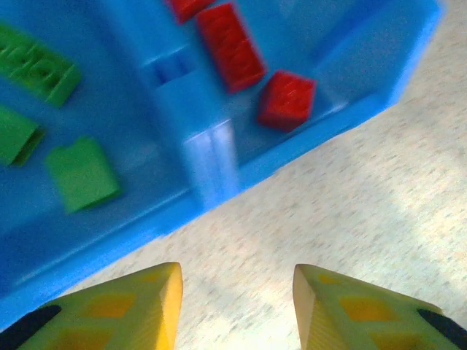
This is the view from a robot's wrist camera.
Of the green lego at [82, 173] and the red lego at [242, 69], the shallower in depth is the green lego.
The camera sees the green brick at [20, 134] at a depth of 19.0 centimeters.
A grasp on the green lego at [82, 173] requires a jaw opening of about 3.3 centimeters.
